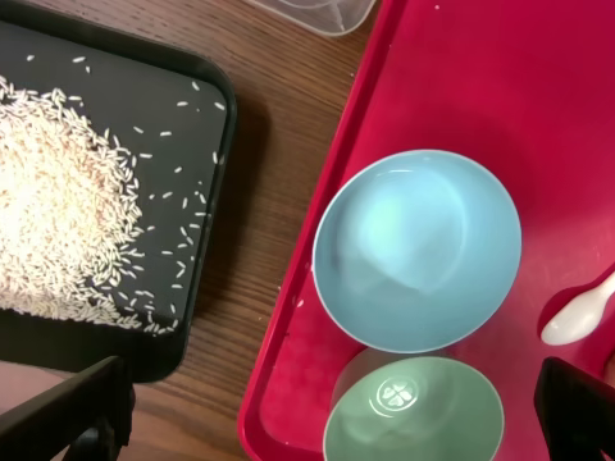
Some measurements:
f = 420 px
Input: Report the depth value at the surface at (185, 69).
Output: About 24.1 cm
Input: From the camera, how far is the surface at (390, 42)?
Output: About 24.0 cm
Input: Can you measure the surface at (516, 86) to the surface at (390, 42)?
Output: About 8.6 cm
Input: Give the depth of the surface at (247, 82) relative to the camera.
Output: About 24.6 cm
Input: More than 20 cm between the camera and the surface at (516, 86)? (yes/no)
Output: Yes
